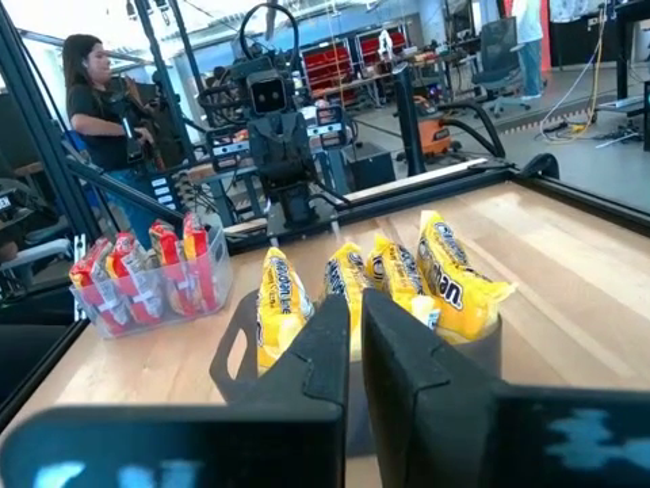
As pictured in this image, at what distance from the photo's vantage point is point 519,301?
43.0 cm

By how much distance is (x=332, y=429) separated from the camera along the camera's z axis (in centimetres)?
3.4

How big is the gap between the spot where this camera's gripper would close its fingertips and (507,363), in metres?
0.292

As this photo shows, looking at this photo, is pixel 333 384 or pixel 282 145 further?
pixel 282 145

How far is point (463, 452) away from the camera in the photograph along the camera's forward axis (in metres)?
0.050

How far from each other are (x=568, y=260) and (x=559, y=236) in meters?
0.067

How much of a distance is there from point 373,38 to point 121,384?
4.451m

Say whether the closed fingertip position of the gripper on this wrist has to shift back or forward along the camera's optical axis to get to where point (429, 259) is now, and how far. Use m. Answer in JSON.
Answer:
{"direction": "forward", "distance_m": 0.202}

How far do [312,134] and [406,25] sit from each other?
4309 mm

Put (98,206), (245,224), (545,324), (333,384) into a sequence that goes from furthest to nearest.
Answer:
(245,224) → (98,206) → (545,324) → (333,384)

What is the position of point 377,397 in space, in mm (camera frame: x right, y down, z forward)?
(10, 29, 83)

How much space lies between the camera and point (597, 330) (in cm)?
36.7

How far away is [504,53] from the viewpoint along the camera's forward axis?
12.675 feet

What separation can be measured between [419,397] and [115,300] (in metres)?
0.581

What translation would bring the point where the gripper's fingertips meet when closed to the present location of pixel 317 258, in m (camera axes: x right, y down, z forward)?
(-0.016, 0.002, 0.547)

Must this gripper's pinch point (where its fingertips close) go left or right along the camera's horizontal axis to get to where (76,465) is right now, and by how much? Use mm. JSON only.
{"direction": "left", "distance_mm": 25}

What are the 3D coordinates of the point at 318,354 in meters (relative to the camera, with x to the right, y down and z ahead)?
(-0.001, 0.018, 0.072)

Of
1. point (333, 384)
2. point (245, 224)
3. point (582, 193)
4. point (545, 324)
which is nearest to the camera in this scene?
point (333, 384)

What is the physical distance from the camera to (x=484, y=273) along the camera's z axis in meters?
0.499

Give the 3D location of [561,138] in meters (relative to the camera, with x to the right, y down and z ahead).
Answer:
(1.877, -0.836, 3.571)

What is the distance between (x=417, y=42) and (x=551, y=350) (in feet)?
15.143

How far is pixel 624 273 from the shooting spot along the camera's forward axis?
0.433 metres

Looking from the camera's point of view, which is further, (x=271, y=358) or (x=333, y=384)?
(x=271, y=358)

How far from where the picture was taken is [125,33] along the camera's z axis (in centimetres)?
364.9

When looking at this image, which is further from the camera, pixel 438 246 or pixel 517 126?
pixel 517 126

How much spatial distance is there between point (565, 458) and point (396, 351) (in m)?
0.038

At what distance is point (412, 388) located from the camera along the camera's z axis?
2.54 inches
